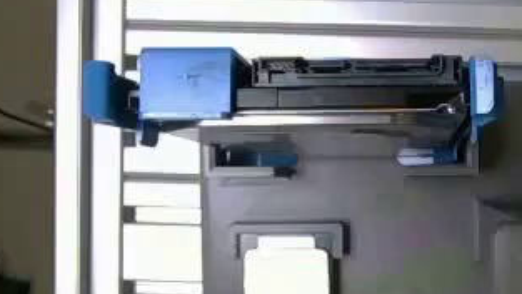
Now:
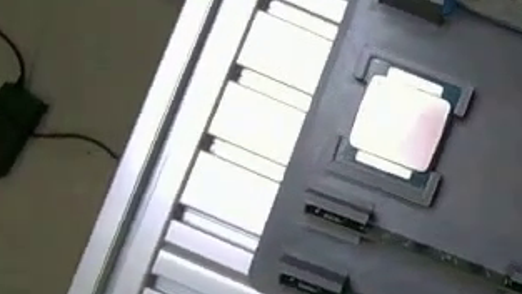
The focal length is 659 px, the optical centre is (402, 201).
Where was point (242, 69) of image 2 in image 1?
[132, 282]
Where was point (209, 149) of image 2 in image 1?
out of view
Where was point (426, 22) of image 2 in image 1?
[276, 179]
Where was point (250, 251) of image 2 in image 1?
out of view
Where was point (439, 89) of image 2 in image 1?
[311, 240]
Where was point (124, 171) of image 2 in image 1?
out of view
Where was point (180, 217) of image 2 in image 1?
out of view
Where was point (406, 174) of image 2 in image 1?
out of view
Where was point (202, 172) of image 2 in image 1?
out of view
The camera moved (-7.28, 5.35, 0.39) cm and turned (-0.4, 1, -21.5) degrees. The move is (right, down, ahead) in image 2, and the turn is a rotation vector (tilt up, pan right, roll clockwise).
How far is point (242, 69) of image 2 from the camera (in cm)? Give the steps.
Same point in image 1: (132, 282)
Lens distortion: small
With the camera's turn undone = (132, 282) rotated by (0.4, -1, 21.5) degrees = (109, 171)
Shift in x = 109 − 242 = -133 px
Pixels from centre = 109 − 402 = -293 px
Depth = (focal length × move right − pixels from centre × move ahead) / shift = (659 × (-7.28) − (-293) × 0.39) / (-133) = (-4797.52 − (-114.27)) / (-133) = -4683.25 / (-133) = 35.2 cm
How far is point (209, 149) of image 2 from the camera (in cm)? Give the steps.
Same point in image 1: out of view, so can't triangulate
Depth by eye ≈ 35.3 cm
